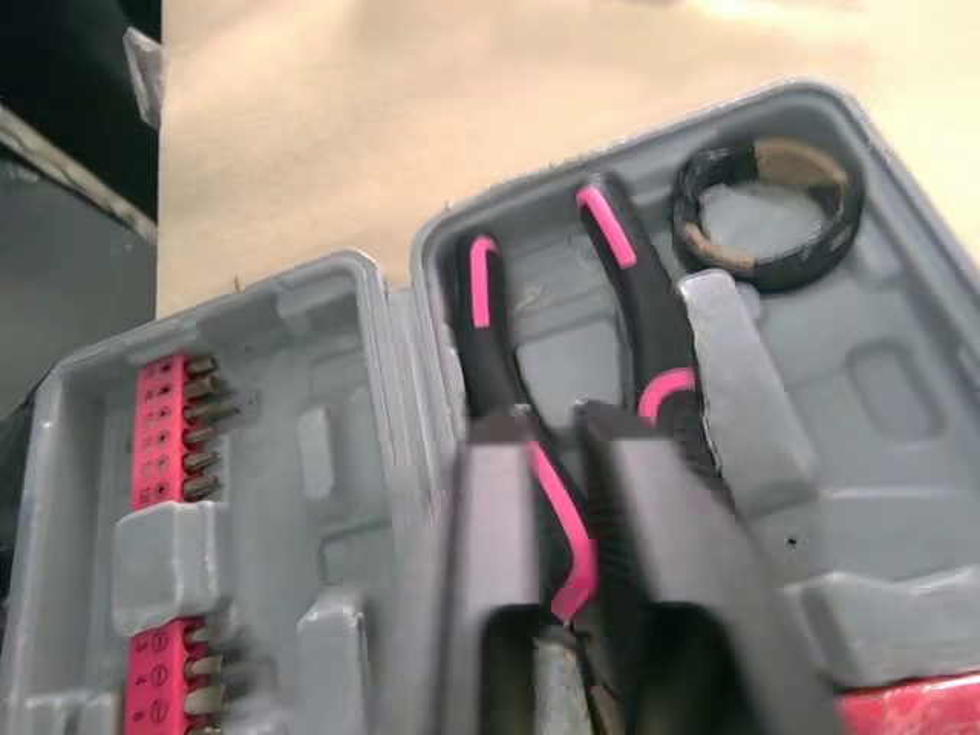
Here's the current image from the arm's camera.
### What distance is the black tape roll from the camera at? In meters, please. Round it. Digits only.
0.16

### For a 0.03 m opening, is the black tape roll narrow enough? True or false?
False.

